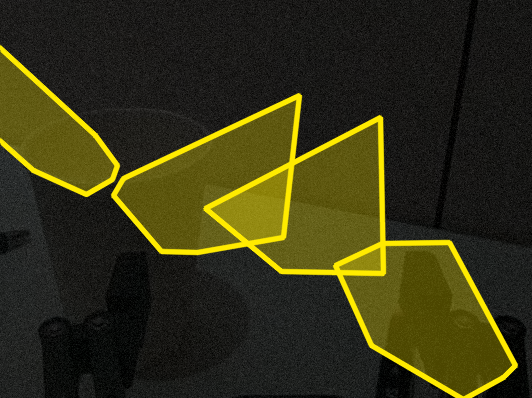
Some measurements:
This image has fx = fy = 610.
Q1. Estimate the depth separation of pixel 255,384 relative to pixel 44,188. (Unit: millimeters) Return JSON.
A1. {"value_mm": 49}

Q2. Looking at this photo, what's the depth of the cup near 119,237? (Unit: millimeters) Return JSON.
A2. {"value_mm": 262}

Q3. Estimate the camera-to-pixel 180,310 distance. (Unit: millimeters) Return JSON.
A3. {"value_mm": 314}

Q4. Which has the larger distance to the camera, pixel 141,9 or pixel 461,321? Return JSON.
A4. {"value": "pixel 141,9"}

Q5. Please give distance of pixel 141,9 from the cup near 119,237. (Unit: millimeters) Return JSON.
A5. {"value_mm": 242}

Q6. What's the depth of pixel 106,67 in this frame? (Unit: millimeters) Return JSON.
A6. {"value_mm": 477}

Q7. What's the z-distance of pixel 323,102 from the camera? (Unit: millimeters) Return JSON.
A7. {"value_mm": 432}

